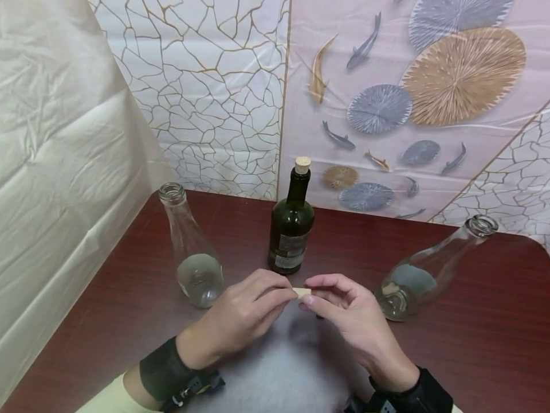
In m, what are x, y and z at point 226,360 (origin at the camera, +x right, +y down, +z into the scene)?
(-0.083, 0.293, 0.477)

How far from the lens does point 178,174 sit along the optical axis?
2.322 ft

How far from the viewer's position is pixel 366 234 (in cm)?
68.9

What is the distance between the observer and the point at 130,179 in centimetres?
61.5

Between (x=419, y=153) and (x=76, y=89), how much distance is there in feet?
1.94

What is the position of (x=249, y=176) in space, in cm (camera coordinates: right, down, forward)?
(-6.1, -7.9, 66.0)

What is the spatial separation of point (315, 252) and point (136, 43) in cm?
54.2

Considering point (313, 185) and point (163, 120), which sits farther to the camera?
point (313, 185)

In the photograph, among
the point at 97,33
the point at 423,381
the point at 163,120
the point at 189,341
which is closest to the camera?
the point at 423,381

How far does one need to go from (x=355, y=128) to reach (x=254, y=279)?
0.34 metres

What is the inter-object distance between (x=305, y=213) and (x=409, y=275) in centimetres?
21.2

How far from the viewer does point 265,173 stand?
0.65m

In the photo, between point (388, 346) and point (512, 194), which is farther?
point (512, 194)

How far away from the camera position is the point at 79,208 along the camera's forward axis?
0.47m

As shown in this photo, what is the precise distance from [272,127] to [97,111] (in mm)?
305

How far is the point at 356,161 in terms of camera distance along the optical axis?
558 millimetres

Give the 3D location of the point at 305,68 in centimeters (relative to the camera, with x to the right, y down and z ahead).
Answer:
(4.8, -23.8, 43.2)

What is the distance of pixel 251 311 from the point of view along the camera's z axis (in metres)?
0.34

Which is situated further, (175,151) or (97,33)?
(175,151)

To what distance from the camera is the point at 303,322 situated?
522 millimetres

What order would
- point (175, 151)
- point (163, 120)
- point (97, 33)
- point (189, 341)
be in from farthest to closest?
point (175, 151) > point (163, 120) > point (97, 33) > point (189, 341)

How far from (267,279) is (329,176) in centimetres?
33.8

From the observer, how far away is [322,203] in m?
0.71
